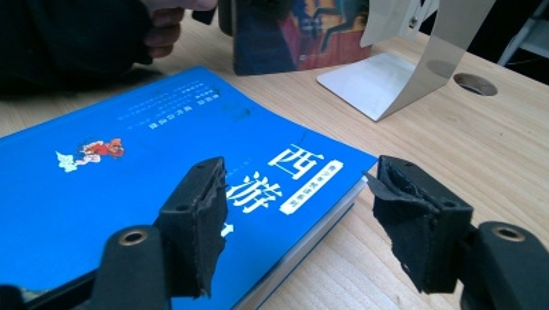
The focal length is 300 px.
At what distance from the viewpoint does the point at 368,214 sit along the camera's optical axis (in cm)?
20.0

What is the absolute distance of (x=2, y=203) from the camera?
143 mm

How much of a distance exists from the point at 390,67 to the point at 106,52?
0.292 m

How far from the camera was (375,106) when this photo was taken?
287 mm

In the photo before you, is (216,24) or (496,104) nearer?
(496,104)

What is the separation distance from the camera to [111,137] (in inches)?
7.13

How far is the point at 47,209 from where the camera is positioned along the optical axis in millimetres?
143

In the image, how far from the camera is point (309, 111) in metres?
0.273

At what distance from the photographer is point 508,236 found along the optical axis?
0.063 meters

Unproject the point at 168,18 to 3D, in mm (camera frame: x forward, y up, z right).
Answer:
(239, 110, -85)

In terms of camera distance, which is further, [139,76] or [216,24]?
[216,24]

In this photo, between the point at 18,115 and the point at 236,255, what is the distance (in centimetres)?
22.1

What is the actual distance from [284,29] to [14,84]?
239mm

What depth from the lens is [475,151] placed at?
0.258 metres

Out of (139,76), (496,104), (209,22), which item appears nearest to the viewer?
(209,22)

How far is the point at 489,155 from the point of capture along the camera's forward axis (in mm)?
256

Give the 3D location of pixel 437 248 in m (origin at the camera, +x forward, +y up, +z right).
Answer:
(0.069, -0.022, 0.038)

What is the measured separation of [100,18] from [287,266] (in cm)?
20.5

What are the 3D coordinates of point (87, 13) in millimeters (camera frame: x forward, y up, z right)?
(203, 97, -127)

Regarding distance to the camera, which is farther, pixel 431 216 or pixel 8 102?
pixel 8 102

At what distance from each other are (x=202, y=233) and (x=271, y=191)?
8.3 cm

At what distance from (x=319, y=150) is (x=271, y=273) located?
0.261 ft

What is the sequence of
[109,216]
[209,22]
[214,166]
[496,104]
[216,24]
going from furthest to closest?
1. [216,24]
2. [496,104]
3. [209,22]
4. [109,216]
5. [214,166]
